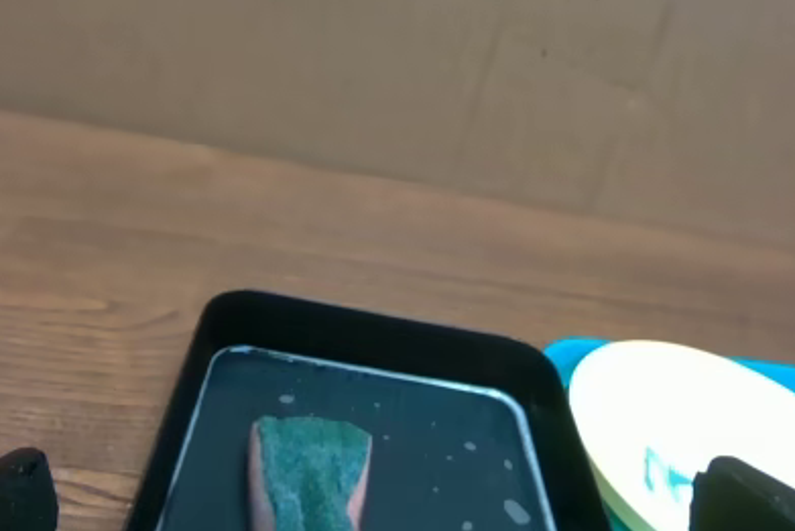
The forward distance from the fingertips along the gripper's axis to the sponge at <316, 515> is 11.2 cm.
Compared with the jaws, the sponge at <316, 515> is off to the left.
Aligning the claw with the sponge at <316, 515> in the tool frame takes 2.3 cm to the left and 13.0 cm down.
